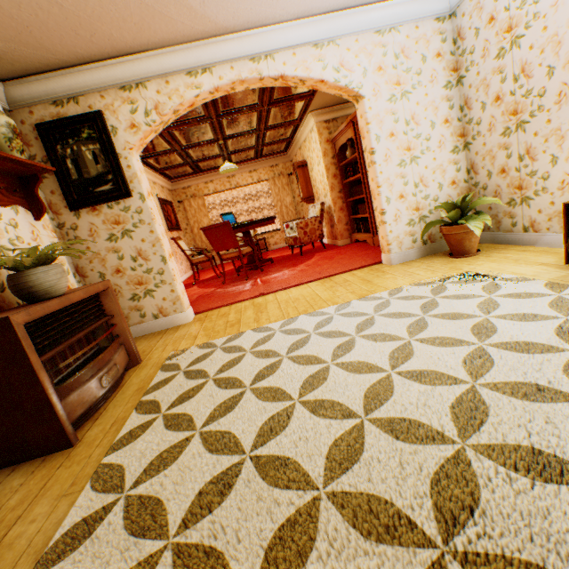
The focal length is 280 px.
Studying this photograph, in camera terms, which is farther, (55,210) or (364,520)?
(55,210)

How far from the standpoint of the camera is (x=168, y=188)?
959 cm

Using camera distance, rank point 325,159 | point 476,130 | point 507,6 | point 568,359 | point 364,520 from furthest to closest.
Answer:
point 325,159
point 476,130
point 507,6
point 568,359
point 364,520

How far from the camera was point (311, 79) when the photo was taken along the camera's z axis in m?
3.60

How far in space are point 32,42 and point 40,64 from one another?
1.16ft

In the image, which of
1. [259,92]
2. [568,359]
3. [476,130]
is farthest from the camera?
[259,92]

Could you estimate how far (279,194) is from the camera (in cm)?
1044

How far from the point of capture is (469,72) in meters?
3.58

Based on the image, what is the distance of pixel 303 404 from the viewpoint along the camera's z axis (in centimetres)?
157

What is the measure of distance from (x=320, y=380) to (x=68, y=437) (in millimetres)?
1619

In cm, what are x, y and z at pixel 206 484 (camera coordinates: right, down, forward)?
(-33, 86, 122)

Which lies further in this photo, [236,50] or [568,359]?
[236,50]

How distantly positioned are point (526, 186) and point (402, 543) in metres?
3.91

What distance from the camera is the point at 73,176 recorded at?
3441 mm

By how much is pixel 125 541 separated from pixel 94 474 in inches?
22.0

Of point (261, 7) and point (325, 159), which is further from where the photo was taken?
point (325, 159)

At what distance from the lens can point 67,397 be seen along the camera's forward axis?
1909 mm

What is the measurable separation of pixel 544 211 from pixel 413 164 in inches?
62.7

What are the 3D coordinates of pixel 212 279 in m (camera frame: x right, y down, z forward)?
(-1.83, -0.13, 7.27)

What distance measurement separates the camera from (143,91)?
11.1 ft

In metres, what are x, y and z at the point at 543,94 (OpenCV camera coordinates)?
(2.59, -1.90, 2.85)

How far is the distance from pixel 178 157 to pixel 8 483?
23.8ft

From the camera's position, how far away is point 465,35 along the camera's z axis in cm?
350
